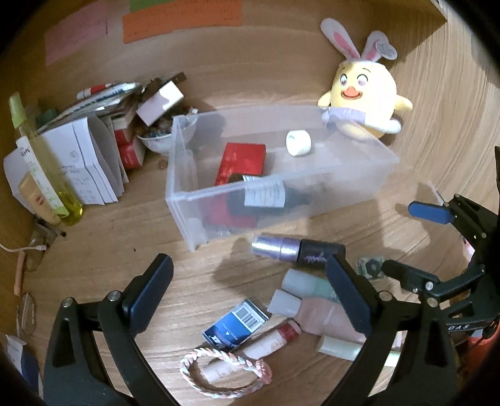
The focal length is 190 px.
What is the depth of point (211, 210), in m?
0.154
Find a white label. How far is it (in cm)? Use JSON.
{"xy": [257, 196], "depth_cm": 16.1}
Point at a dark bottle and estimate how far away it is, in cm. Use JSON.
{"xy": [308, 253], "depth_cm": 16.2}
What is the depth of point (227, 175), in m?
0.236
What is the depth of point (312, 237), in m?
0.200
